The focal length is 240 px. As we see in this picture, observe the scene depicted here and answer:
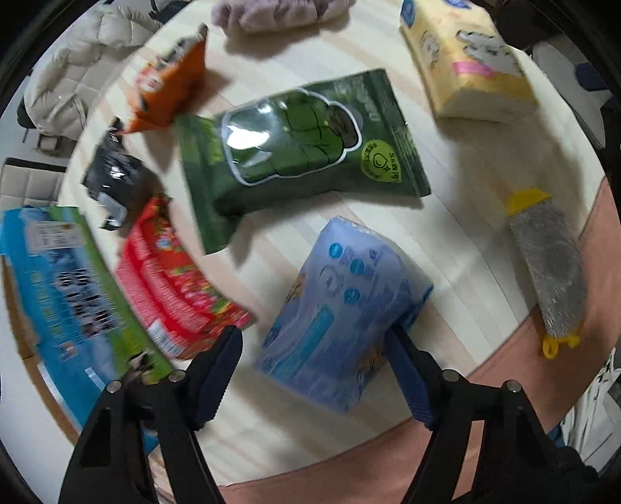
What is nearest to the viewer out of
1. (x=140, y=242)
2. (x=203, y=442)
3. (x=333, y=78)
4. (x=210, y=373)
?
(x=210, y=373)

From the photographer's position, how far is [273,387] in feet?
0.437

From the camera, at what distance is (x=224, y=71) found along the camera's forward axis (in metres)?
0.110

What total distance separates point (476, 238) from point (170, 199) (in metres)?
0.181

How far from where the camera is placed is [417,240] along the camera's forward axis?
0.356 ft

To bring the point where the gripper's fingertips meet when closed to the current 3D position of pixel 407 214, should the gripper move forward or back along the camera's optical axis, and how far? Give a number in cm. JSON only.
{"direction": "back", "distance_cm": 2.3}

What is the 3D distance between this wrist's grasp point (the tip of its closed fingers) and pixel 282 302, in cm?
2.2

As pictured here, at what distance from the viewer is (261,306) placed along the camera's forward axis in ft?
0.414

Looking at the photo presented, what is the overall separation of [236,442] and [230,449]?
0.054 ft

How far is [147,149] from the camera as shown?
127mm

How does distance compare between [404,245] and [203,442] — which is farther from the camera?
[203,442]

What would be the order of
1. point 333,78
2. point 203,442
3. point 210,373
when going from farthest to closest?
point 203,442 > point 333,78 > point 210,373

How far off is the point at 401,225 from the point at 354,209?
0.96 inches

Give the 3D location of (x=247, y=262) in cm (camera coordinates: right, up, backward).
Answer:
(-3.5, 0.0, -12.4)

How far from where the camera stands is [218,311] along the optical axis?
0.127 meters

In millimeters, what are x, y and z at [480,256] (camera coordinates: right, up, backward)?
(89, 3, -104)

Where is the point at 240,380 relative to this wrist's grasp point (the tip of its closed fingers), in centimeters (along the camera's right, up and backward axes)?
(-4.7, -4.3, -0.6)

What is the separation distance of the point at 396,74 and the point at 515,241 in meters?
0.116

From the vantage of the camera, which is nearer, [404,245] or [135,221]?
[404,245]

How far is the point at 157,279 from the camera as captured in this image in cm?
12.3

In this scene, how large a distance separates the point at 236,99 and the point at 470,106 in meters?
0.130

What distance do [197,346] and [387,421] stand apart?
0.430 ft

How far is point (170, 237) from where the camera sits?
12.8 centimetres

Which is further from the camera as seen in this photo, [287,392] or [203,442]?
[203,442]

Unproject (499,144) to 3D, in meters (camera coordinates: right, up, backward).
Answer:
(0.107, 0.068, -0.092)

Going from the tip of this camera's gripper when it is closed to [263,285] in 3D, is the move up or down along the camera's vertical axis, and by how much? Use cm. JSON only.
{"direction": "up", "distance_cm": 2.3}

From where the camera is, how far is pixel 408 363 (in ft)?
0.255
